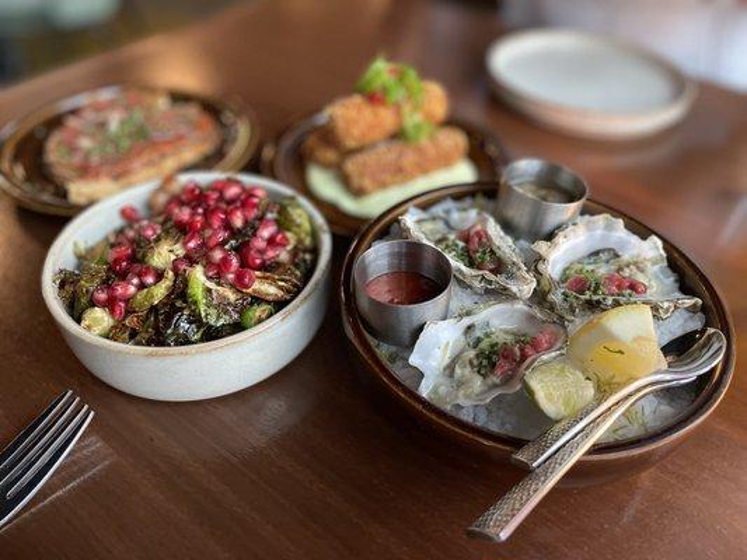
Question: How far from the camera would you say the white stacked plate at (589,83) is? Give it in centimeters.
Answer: 88.8

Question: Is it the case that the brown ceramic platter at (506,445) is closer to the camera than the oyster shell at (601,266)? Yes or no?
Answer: Yes.

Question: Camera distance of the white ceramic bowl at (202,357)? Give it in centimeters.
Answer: 52.1

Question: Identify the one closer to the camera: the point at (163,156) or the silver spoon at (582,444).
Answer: silver spoon at (582,444)

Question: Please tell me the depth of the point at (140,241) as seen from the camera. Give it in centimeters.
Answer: 58.4

